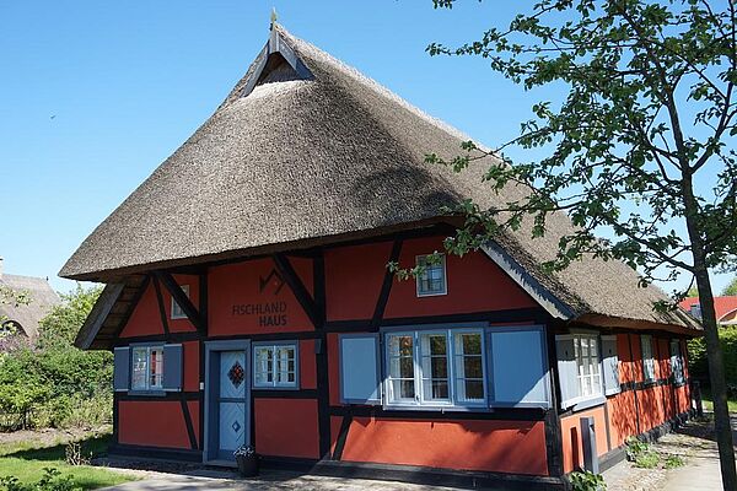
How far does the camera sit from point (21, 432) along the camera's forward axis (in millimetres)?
15164

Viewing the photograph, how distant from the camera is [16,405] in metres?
15.0

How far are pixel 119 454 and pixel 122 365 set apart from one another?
5.31 feet

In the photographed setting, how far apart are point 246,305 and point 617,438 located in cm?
614

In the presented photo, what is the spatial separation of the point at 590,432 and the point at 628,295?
3567mm

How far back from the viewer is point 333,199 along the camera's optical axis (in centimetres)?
874

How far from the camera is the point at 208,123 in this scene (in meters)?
12.6

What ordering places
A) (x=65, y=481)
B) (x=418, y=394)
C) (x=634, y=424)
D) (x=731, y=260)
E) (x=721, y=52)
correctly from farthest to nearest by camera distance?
(x=634, y=424) → (x=418, y=394) → (x=65, y=481) → (x=731, y=260) → (x=721, y=52)

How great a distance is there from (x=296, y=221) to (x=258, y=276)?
2.18 meters

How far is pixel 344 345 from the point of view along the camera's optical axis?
9.30 metres

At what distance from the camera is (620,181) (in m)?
5.18

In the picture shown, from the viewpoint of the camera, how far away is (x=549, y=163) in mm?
5266

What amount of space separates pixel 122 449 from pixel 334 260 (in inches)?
226

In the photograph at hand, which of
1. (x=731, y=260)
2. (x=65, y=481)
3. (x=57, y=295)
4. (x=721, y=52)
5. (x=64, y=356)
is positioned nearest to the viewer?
(x=721, y=52)

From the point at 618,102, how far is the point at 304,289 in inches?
229

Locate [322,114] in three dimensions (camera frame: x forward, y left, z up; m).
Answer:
(10.35, 0.74, 2.09)

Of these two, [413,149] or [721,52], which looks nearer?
[721,52]

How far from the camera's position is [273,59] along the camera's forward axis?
12.2 m

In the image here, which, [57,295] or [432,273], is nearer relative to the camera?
[432,273]

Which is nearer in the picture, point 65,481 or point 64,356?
point 65,481

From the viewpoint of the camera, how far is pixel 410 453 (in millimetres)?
8586

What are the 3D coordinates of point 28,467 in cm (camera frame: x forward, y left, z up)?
(1046, 550, -359)

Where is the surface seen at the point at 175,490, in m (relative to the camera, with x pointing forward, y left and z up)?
(8.68, 2.60, -3.29)
